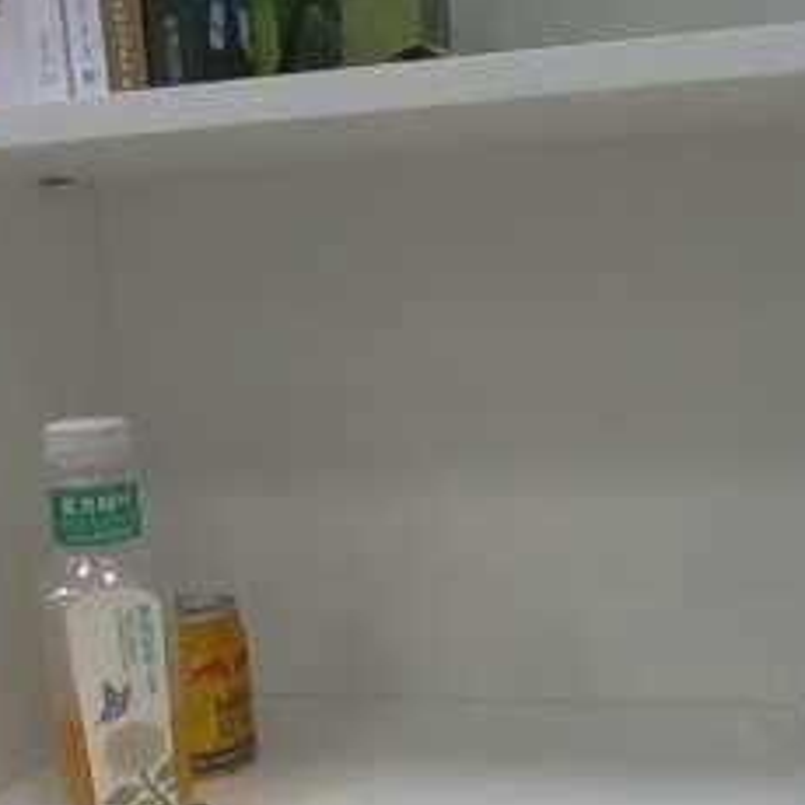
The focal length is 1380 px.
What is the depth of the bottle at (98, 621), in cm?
63.8
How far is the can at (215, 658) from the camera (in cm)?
74.1
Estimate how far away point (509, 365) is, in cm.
80.0
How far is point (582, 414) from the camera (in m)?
0.79
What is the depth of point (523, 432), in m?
0.80
